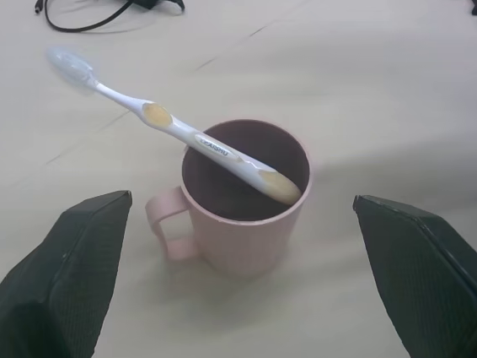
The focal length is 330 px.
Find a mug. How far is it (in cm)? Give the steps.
Pixel: (243, 228)
Opposite edges: (182, 176), (295, 221)
Size in the image = √((295 - 182)² + (221 - 176)²) = 122 px
Physical size ≈ 7.9 cm
Depth = focal length · physical size / size in the image = 330 · 7.9 / 122 = 21.4 cm
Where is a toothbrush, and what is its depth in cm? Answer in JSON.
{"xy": [265, 179], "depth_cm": 20.6}
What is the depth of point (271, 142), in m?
0.234
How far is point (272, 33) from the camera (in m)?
0.453
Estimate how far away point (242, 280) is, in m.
0.259
